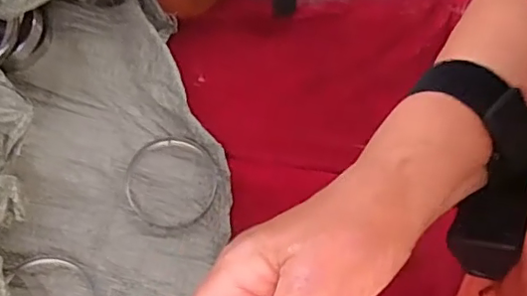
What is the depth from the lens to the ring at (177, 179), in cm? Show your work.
Edge pixels: (170, 136), (170, 234)
Physical size across the line of sight ≈ 7.8 cm
Apparent size = 234 − 136 = 98 px
Focal length ≈ 560 px
Distance from the camera = focal length × physical size ÷ apparent size = 560 × 7.8 ÷ 98 = 44.6 cm
